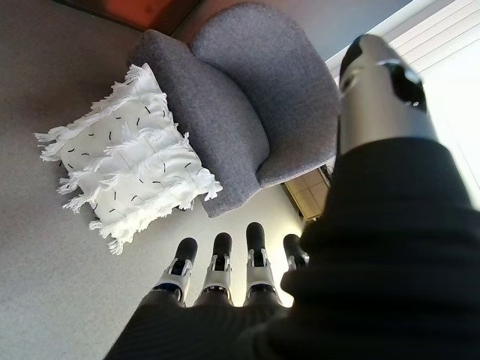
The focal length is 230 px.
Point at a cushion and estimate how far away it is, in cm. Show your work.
Pixel: (126, 172)
Edges: (91, 111), (156, 219)
Apparent span = √((156 - 91)² + (219 - 111)²) = 126 px
Real span ≈ 34.6 cm
Distance = focal length · real span / apparent span = 230 · 34.6 / 126 = 63.2 cm
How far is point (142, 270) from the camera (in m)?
0.77
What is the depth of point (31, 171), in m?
0.63
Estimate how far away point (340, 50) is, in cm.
122.5
